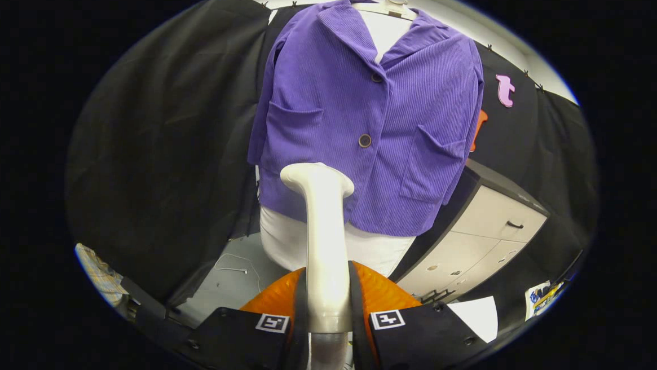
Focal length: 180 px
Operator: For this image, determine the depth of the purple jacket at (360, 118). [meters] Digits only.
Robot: 0.293
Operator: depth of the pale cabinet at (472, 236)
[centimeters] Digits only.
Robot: 38.6
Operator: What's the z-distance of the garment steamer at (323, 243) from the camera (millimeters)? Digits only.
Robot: 120
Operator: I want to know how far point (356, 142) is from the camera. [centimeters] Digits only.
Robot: 30.6
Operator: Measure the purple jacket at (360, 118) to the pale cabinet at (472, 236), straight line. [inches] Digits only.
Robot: 18.5
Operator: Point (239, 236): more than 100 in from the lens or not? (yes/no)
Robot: no
